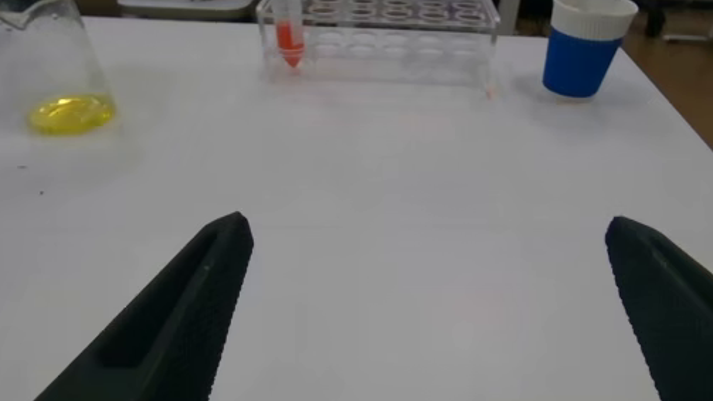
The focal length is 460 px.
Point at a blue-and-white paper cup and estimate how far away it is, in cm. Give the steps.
Location: (594, 34)
Endpoints: (549, 39), (617, 49)
Size in pixels = √((617 − 549)² + (49 − 39)²) = 69 px
Physical size ≈ 6.5 cm
Distance = focal length × physical size ÷ size in pixels = 460 × 6.5 ÷ 69 = 43.3 cm
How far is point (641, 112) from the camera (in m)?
0.479
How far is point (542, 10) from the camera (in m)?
2.918
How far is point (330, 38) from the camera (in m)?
0.497
